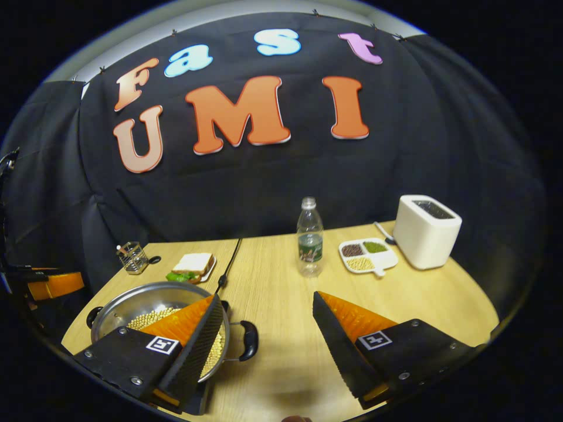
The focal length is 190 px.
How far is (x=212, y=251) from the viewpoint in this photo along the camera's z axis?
637 millimetres

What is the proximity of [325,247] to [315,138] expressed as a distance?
1.481 ft

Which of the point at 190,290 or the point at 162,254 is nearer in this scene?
the point at 190,290

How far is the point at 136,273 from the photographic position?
47.9 cm

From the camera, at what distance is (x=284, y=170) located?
27.42 inches

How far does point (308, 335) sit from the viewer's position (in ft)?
0.952

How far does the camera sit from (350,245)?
578 millimetres

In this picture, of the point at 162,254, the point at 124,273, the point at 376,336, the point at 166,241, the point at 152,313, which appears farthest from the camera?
the point at 166,241

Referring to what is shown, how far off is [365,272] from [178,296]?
1.537 feet

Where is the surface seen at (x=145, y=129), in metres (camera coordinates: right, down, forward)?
(-0.579, -0.417, 0.583)

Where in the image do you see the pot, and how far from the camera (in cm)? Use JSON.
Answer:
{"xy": [136, 303], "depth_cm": 27.9}

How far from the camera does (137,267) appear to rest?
1.604ft

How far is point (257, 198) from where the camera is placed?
28.76 inches

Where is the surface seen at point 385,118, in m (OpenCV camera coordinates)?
(0.458, -0.453, 0.624)

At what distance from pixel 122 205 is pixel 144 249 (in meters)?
0.332

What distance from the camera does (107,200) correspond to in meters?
0.698

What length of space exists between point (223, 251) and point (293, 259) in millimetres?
260

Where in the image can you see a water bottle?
(309,237)

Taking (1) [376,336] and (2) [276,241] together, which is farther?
(2) [276,241]

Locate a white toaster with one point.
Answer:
(426, 230)
